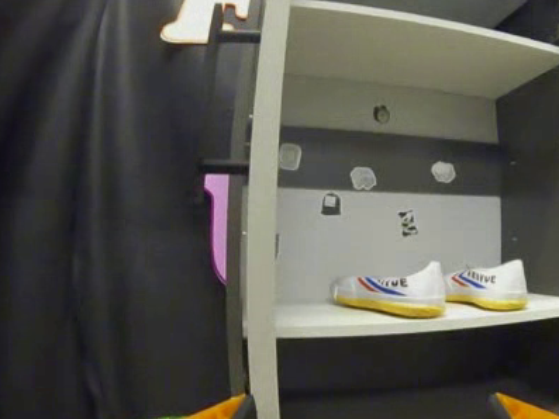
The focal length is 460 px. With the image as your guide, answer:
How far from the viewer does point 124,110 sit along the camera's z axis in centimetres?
90.8

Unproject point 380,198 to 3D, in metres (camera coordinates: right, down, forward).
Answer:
(0.173, -0.020, 0.757)

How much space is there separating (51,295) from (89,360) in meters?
0.18

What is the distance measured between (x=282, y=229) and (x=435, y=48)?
1.362 feet

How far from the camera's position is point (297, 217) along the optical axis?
745 mm

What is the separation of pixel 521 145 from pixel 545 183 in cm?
11.1

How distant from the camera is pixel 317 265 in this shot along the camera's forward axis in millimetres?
745

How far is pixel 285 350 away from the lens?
68.8 centimetres

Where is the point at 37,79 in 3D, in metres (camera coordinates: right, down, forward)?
(-0.497, -0.281, 0.769)

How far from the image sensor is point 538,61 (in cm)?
60.5

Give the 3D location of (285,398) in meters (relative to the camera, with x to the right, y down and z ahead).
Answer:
(-0.004, 0.338, 0.654)

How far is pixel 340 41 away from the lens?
636 mm

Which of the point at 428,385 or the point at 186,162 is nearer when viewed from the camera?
the point at 428,385

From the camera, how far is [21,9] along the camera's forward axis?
66.4 cm

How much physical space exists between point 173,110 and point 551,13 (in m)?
0.76

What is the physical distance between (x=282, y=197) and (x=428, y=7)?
0.50 meters

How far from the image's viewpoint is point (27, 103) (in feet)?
2.45

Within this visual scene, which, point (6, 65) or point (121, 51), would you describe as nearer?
point (6, 65)

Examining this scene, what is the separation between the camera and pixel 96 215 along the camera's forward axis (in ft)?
2.87

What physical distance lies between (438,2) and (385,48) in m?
0.22
